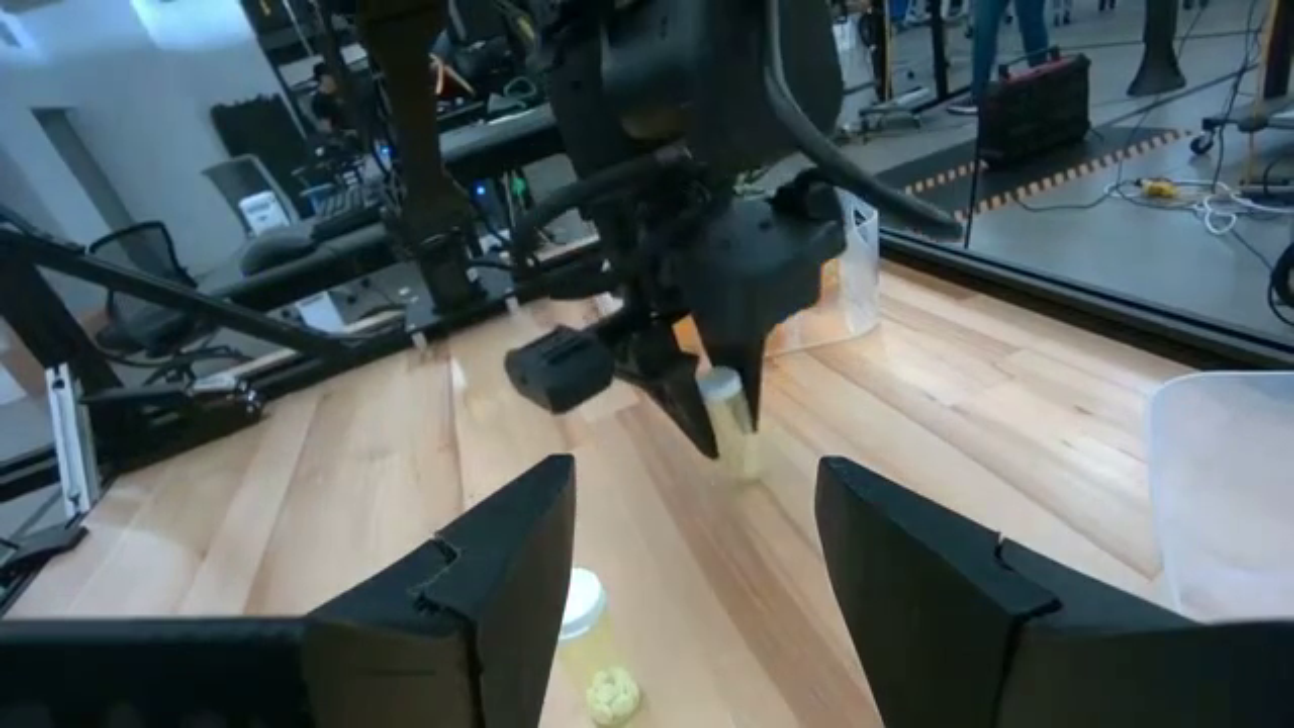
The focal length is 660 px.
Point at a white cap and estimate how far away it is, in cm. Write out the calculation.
Position in the image: (587, 595)
Endpoints: (579, 635), (591, 573)
Size in the image = sqrt((591 - 579)^2 + (635 - 573)^2) = 63 px
Actual size: about 2.2 cm
Distance = focal length * actual size / size in the image = 660 * 2.2 / 63 = 23.0 cm
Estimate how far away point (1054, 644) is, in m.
0.06
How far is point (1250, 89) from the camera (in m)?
2.72
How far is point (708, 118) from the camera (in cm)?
20.7
